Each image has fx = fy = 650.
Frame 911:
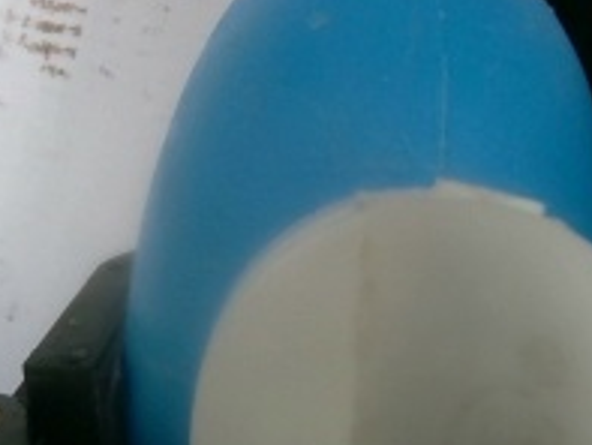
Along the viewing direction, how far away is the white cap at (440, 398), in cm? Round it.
6
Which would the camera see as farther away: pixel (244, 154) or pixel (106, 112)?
pixel (106, 112)
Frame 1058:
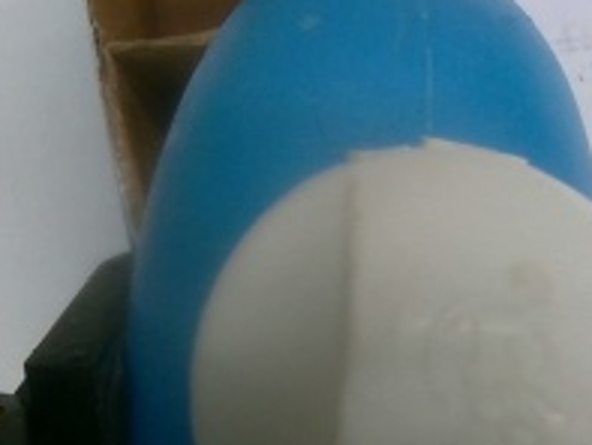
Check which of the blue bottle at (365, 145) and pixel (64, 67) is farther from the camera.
pixel (64, 67)
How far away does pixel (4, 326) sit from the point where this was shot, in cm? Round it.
36
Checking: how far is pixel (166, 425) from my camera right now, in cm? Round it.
7
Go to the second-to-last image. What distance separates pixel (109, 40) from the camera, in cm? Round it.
35
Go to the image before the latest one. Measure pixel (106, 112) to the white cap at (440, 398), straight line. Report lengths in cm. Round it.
32
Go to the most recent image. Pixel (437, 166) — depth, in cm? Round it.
7
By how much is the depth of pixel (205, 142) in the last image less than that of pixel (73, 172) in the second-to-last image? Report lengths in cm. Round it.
28
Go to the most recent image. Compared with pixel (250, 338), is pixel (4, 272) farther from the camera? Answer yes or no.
yes
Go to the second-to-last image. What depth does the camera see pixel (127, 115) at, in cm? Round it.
35
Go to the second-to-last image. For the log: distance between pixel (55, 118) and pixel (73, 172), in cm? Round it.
3
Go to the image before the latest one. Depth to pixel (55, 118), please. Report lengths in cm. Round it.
35
